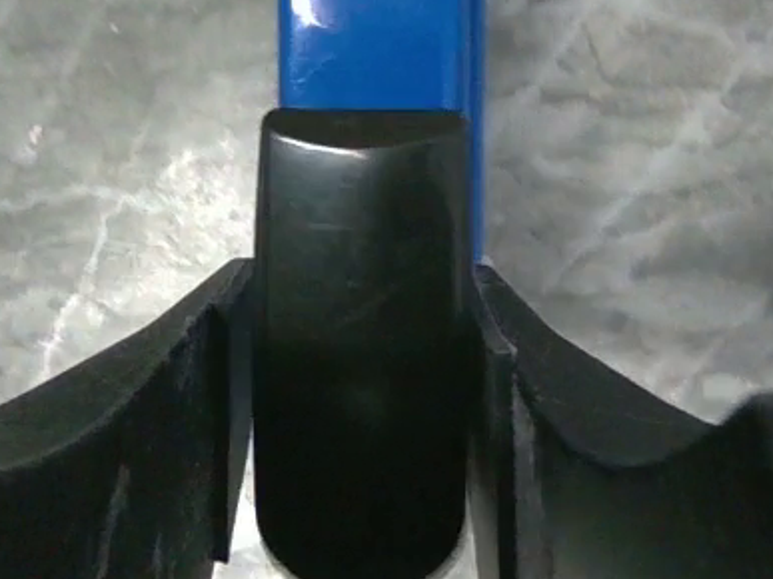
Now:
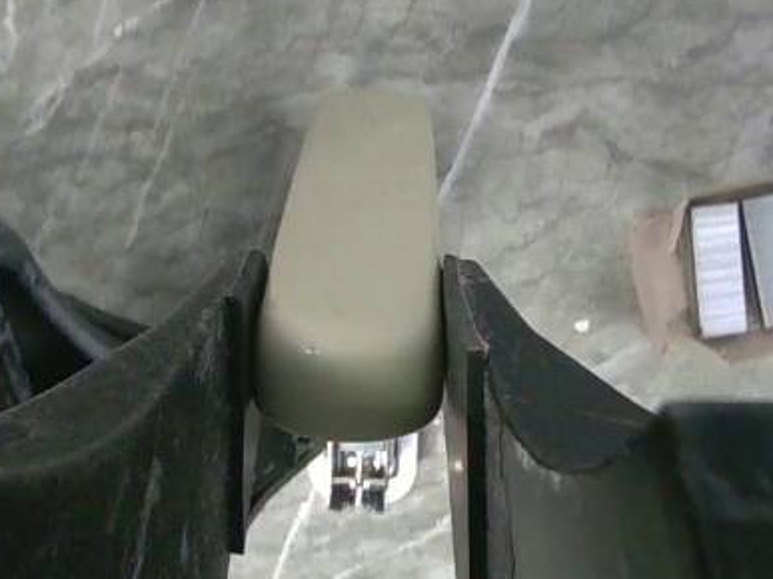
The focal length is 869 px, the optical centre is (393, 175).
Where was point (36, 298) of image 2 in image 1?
moved
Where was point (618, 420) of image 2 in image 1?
on the gripper
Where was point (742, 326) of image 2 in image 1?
out of view
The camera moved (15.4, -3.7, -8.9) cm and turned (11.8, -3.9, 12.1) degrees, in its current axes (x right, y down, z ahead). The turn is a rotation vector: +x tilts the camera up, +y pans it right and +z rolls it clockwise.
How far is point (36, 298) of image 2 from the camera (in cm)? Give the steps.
Match in image 1: it moved, so can't triangulate
Depth by eye ≈ 14.2 cm
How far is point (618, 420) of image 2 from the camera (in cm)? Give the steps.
Match in image 1: it moves with the camera, so can't triangulate
Depth by eye ≈ 8.0 cm
